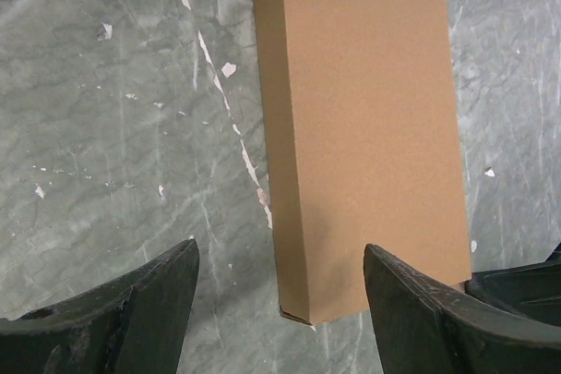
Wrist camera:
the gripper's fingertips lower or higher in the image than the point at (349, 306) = higher
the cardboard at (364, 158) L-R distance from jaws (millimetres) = right 40
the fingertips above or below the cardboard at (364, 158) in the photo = below
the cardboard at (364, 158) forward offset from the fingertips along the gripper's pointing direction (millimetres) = 62
